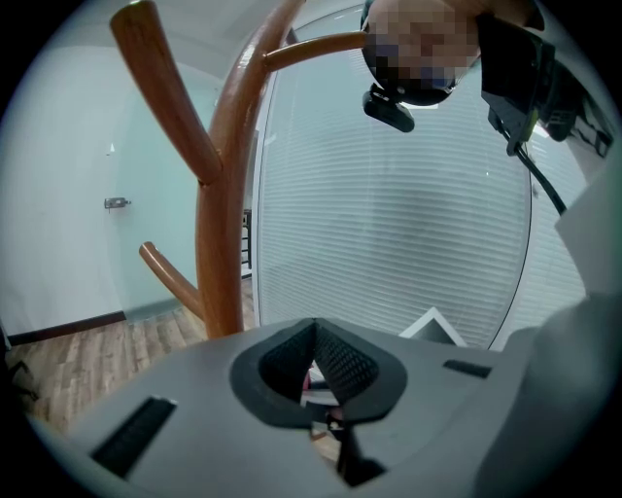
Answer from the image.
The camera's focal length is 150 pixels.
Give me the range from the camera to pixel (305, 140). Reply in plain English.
Measured from the camera, pixel (305, 140) is 47.6cm away.

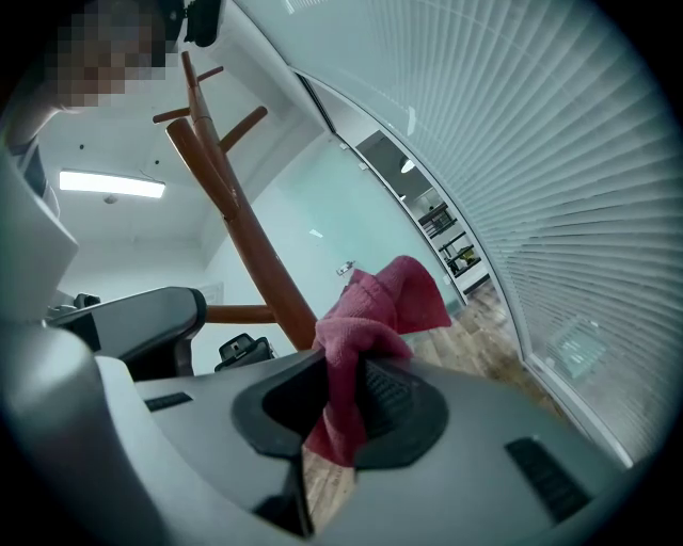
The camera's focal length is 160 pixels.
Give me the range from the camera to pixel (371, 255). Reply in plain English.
Measured from the camera, pixel (371, 255) is 136.1cm away.

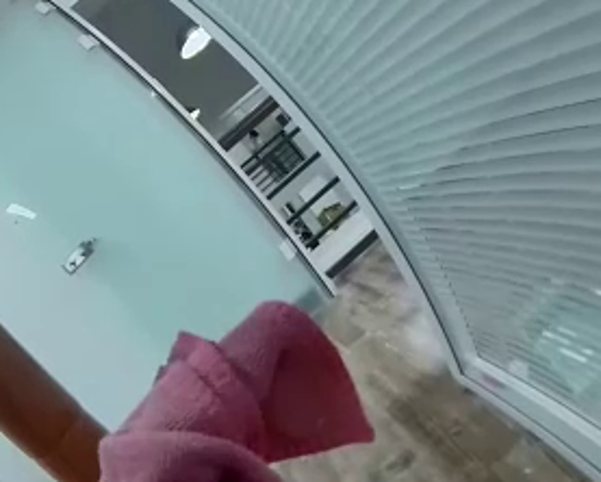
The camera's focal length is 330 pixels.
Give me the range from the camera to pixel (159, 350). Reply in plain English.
Measured from the camera, pixel (159, 350) is 125.6cm away.

